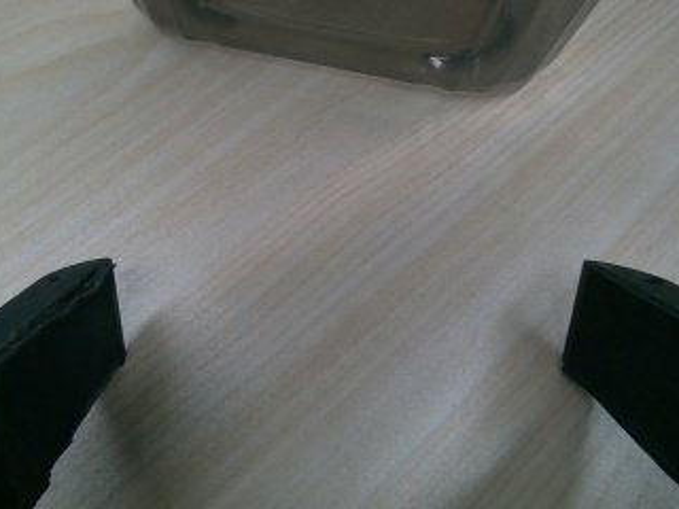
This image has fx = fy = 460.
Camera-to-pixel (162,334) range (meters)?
0.097 m
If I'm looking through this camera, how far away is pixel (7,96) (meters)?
0.123 m
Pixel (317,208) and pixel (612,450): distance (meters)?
0.080 m
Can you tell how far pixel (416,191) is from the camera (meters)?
0.118 m
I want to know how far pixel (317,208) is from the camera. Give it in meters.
0.114 m
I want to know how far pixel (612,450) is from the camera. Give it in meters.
0.094 m
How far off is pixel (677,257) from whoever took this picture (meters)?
0.115 m
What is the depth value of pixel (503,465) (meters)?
0.092 m
